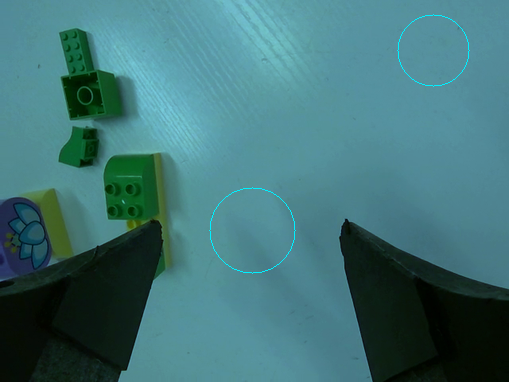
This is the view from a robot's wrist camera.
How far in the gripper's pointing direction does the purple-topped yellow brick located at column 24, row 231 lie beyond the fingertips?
4.5 cm

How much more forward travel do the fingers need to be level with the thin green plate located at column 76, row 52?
14.7 cm

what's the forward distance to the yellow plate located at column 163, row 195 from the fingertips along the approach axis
7.7 cm

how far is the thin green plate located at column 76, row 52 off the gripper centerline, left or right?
13.6 cm left

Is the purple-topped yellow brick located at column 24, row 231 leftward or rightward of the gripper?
left

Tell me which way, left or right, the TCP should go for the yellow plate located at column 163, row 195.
left

